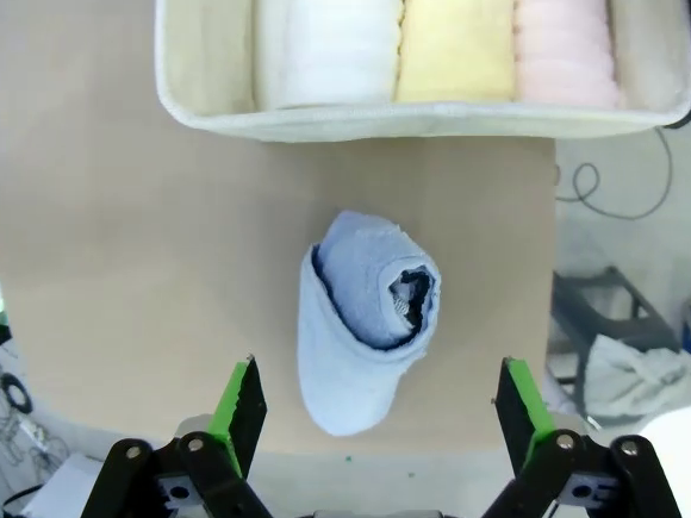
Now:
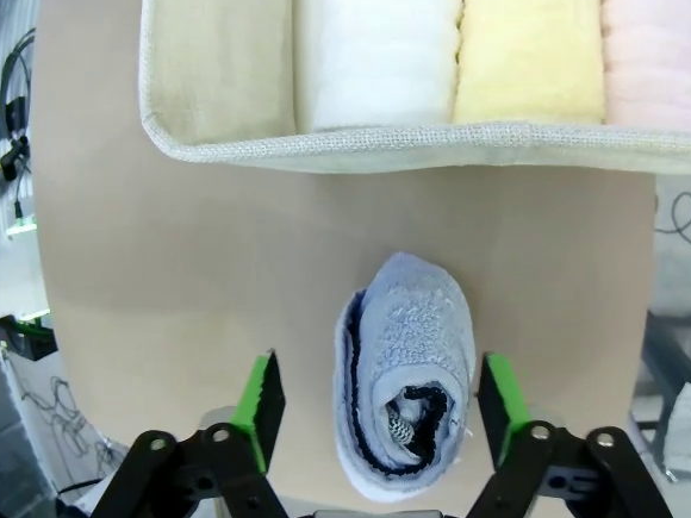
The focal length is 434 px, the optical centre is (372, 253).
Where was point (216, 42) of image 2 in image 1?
[203, 33]
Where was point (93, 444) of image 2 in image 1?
[27, 451]
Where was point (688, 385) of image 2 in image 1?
[599, 336]
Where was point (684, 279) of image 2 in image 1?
[589, 243]
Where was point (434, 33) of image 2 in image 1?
[382, 32]
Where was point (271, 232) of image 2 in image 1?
[230, 200]
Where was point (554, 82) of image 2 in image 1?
[476, 71]
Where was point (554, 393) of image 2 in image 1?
[481, 324]
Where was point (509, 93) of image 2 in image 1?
[441, 79]
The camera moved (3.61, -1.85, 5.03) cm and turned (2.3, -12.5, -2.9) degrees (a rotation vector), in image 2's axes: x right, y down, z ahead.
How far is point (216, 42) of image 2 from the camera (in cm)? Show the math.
Match in image 1: (203, 33)
Lens distortion: too large to triangulate
Depth by eye ~ 19.3 cm
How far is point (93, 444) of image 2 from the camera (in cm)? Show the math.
Match in image 1: (27, 451)
Lens distortion: too large to triangulate
Depth by eye ~ 189.9 cm
